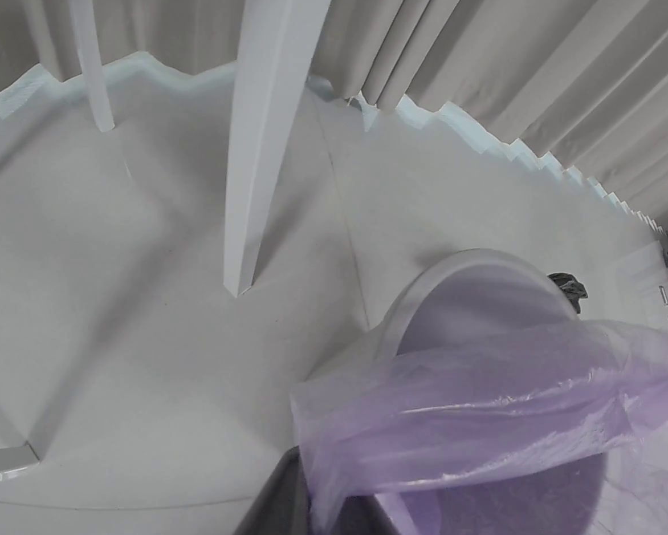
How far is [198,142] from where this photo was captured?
0.440 metres

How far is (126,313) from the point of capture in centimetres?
29.6

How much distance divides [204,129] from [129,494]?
1.764ft

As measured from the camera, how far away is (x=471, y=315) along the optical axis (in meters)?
0.242

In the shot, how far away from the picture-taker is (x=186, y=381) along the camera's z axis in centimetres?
29.0

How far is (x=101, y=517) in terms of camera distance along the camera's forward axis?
188 millimetres

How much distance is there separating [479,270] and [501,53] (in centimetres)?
74.5

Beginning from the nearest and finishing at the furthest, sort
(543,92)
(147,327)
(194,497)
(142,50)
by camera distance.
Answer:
(194,497) → (147,327) → (142,50) → (543,92)

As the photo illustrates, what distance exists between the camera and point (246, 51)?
0.371 ft

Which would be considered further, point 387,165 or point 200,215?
point 387,165

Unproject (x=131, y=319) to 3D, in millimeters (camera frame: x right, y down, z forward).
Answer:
(-237, 58, 295)

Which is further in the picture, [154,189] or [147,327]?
[154,189]

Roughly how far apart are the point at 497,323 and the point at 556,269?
1.961 ft

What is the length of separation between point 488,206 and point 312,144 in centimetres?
42.0

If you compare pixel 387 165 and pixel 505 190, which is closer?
pixel 387 165

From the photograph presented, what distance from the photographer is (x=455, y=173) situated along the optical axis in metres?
0.649

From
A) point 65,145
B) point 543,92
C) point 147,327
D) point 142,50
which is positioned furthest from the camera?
point 543,92

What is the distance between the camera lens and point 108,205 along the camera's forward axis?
342 millimetres

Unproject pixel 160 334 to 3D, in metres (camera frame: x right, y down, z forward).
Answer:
(-0.201, 0.075, 0.301)

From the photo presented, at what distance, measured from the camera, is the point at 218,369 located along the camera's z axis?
1.015 ft

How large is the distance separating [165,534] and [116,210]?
41.0cm

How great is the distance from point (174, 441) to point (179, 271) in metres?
0.203

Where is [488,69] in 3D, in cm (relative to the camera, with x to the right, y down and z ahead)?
(40.0, -51.1, 64.4)
